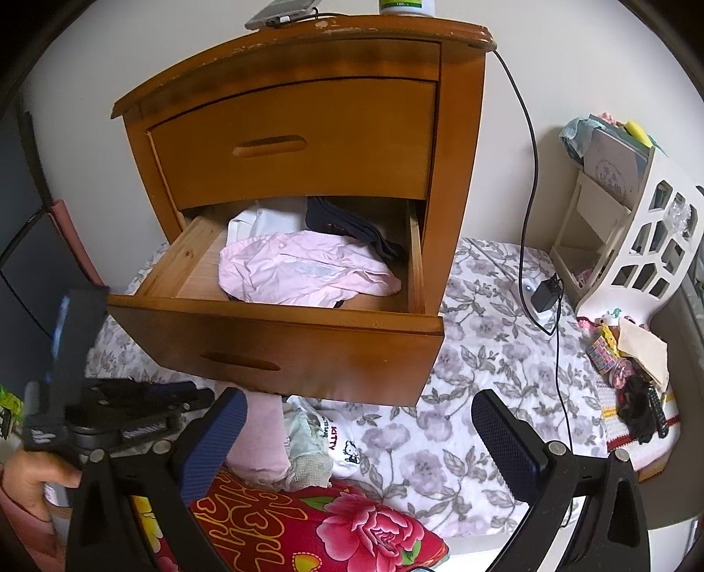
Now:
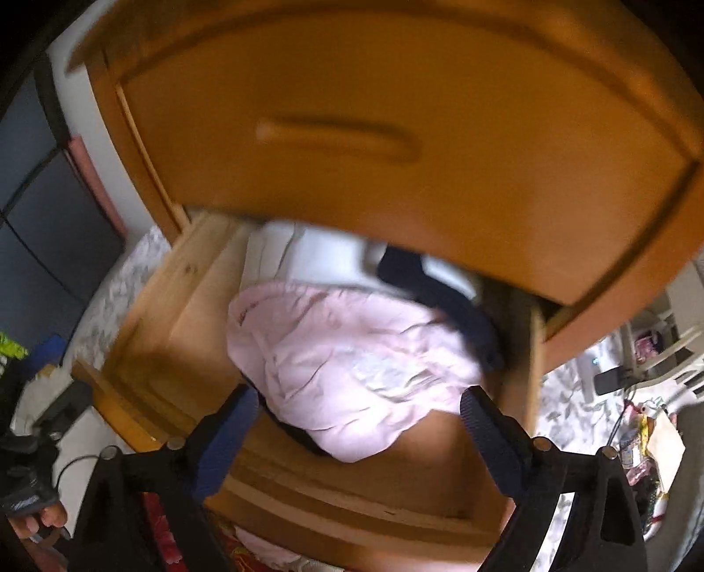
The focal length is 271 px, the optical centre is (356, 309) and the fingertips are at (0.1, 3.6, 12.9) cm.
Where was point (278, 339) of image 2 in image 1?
[251, 260]
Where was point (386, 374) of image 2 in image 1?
[318, 270]
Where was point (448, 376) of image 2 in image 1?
[362, 269]
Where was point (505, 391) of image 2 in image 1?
[408, 277]
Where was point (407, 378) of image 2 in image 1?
[334, 272]
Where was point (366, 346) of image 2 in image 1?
[304, 257]
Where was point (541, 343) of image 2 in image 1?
[418, 235]
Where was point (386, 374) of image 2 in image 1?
[318, 269]
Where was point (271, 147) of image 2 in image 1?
[240, 157]
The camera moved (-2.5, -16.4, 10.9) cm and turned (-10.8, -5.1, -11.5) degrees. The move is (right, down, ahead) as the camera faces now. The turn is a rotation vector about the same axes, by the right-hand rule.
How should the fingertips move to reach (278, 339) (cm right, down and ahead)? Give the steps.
Same point in image 1: (251, 260)
Lens distortion: small
With the camera's turn undone = (251, 260) rotated by (10.8, 5.1, 11.5) degrees = (290, 189)
Shift in y = 189 - 339 = -150 px
Pixels from centre = 189 - 309 = -120 px
Depth = (focal length · move down - pixels from centre · move ahead) / shift = (271 · (-16.4) - (-120) · 10.9) / (-150) = (-4444.4 - (-1308)) / (-150) = -3136.4 / (-150) = 20.9 cm
Right of the camera ≈ -6.2 cm
Down from the camera ≈ 2.4 cm
From the fingertips = (right, down, depth) - fingertips = (-6.2, 2.4, 20.9) - (0.1, 3.6, 12.9) = (-6.3, -1.2, 8.0) cm
Between the fingers? no
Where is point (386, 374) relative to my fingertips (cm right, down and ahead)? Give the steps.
Same point in image 1: (318, 270)
Lens distortion: small
With the camera's turn undone = (318, 270) rotated by (10.8, 5.1, 11.5) degrees = (355, 212)
Shift in y = 212 - 374 = -162 px
Pixels from centre = 212 - 309 = -97 px
Depth = (focal length · move down - pixels from centre · move ahead) / shift = (271 · (-16.4) - (-97) · 10.9) / (-162) = (-4444.4 - (-1057.3)) / (-162) = -3387.1 / (-162) = 20.9 cm
Right of the camera = (x - centre x) · depth / focal length = (386 - 356) · 20.9 / 271 = 2.3 cm
Down from the camera = (y - centre y) · depth / focal length = (374 - 309) · 20.9 / 271 = 5.0 cm
From the fingertips = (right, down, depth) - fingertips = (2.3, 5.0, 20.9) - (0.1, 3.6, 12.9) = (2.2, 1.4, 8.0) cm
Between the fingers? no
